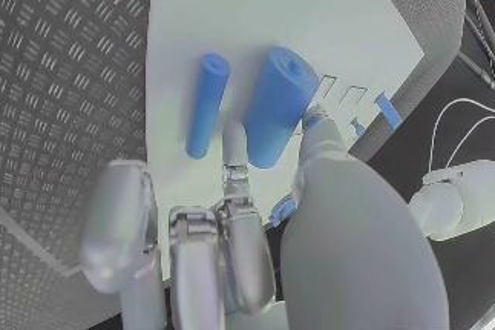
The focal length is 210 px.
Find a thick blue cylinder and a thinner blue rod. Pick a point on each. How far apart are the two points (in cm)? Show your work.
Thick blue cylinder: at (279, 106), depth: about 11.0 cm
Thinner blue rod: at (206, 102), depth: about 9.3 cm
Offset in the image plane: about 3.5 cm
Depth offset = 11.0 - 9.3 = 1.7 cm
Straight-line distance = sqrt(offset in the image plane^2 + depth offset^2) = sqrt(3.5^2 + 1.7^2) = 3.9 cm
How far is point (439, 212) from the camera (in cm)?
30.7
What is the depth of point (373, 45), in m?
0.170
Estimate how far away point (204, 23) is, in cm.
7.8
